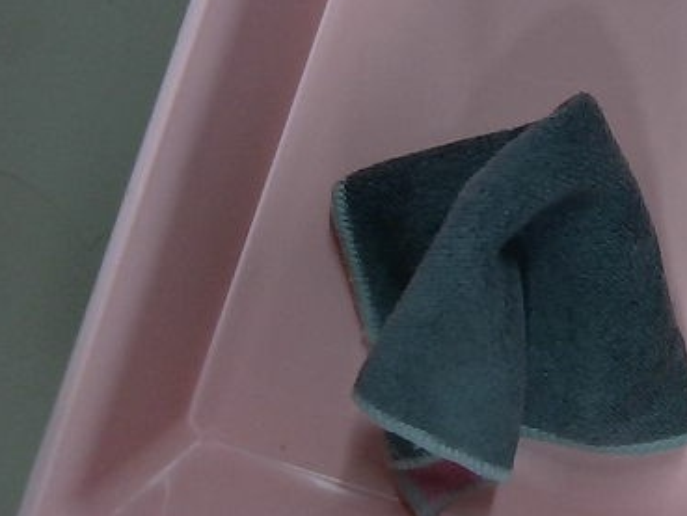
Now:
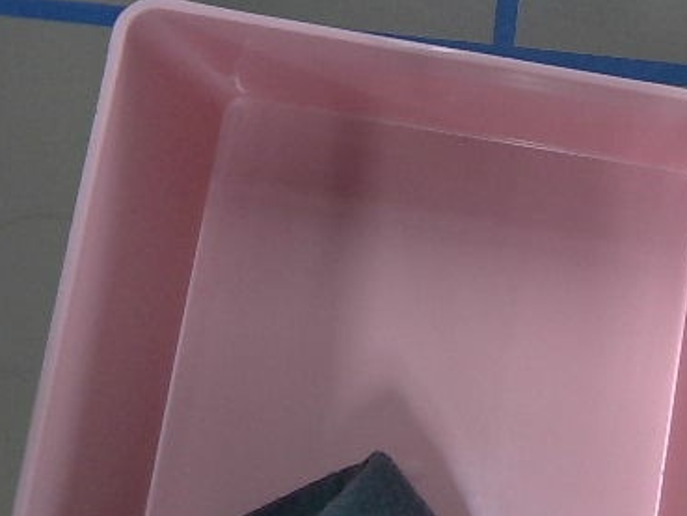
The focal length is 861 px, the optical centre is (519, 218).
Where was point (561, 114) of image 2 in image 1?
out of view
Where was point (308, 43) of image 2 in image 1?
out of view
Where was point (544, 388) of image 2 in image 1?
out of view
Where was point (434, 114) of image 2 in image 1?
out of view
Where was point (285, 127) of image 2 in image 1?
out of view
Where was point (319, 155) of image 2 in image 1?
out of view
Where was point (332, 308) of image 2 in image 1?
out of view
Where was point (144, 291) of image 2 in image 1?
out of view
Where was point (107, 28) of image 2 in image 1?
out of view
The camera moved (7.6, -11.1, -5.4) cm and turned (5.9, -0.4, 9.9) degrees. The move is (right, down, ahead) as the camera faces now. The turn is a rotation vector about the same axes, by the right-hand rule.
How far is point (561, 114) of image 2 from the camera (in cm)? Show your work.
Same point in image 1: out of view, so can't triangulate
Depth ≈ 34.4 cm
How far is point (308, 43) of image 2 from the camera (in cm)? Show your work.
Same point in image 1: out of view, so can't triangulate
Depth ≈ 30.7 cm
